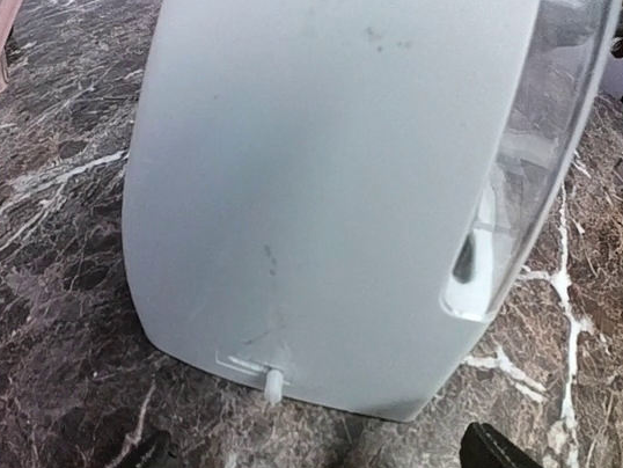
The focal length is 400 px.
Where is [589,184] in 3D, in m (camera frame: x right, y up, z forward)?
(0.210, 0.038, 0.248)

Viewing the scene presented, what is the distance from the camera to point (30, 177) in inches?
6.56

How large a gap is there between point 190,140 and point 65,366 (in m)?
0.10

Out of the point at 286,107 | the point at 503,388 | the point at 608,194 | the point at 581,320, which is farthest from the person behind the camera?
the point at 608,194

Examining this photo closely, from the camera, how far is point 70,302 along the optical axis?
0.13 meters

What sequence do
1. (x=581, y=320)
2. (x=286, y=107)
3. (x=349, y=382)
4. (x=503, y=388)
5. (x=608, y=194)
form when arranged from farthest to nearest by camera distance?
(x=608, y=194) → (x=581, y=320) → (x=503, y=388) → (x=349, y=382) → (x=286, y=107)

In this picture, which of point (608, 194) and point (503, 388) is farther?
point (608, 194)

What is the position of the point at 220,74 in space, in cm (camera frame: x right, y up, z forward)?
(-1.5, 2.7, 6.2)

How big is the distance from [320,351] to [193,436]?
0.178ft

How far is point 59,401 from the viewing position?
0.358 feet

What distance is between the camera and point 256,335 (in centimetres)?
10.2

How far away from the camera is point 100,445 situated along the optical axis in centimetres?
10.4

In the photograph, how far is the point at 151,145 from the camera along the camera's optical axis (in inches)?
2.82

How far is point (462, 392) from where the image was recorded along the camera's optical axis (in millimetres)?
136

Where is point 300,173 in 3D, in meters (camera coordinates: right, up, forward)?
(-0.002, 0.011, 0.070)

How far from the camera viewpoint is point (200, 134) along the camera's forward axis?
0.226 ft

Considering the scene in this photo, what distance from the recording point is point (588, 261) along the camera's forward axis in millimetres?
195

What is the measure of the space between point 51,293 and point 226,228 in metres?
0.10

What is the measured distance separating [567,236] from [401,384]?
0.550 ft

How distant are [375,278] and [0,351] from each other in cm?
13.9

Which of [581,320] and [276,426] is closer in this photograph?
[276,426]

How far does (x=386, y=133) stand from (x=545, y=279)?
0.539 ft

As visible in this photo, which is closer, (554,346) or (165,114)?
(165,114)
